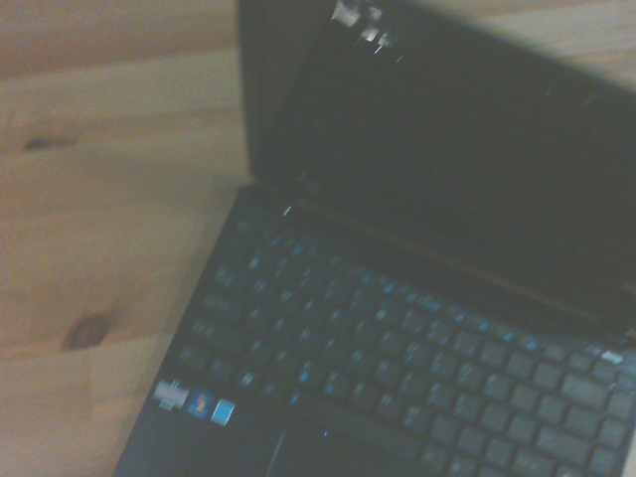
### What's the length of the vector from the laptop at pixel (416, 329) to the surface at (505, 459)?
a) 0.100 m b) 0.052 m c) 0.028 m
a)

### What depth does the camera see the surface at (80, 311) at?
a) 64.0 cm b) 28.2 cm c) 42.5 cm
c)

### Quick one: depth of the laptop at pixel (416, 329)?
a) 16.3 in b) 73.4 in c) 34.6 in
a)

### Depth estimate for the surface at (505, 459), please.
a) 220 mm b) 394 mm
b)

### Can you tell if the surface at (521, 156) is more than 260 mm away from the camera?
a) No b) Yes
b)

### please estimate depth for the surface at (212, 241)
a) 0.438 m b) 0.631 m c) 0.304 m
a)

